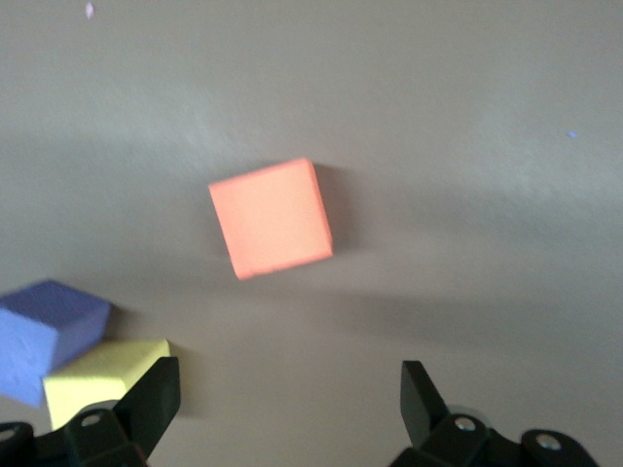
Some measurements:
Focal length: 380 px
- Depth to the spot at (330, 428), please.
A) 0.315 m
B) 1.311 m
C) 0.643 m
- A) 0.315 m
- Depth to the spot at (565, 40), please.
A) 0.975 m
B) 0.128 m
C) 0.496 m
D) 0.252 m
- D) 0.252 m
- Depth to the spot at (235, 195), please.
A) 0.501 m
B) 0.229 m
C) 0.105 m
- B) 0.229 m
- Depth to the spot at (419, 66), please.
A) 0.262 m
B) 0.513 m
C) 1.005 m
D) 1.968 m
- A) 0.262 m
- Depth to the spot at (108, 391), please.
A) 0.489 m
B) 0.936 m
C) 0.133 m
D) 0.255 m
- D) 0.255 m
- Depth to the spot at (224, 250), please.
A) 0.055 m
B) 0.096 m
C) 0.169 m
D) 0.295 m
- D) 0.295 m
